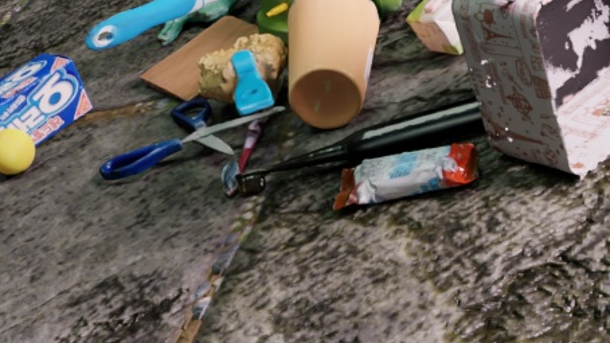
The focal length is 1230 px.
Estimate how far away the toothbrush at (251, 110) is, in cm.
99.9
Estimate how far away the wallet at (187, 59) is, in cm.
114.6
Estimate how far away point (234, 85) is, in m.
0.931
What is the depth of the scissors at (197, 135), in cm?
100.4
